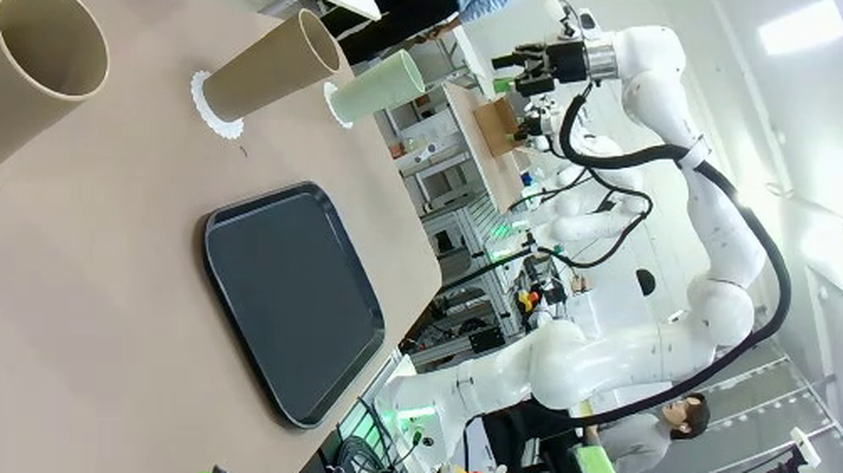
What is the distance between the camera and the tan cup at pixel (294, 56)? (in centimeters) Around 64.6 cm
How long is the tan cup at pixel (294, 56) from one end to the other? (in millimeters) Around 169 mm
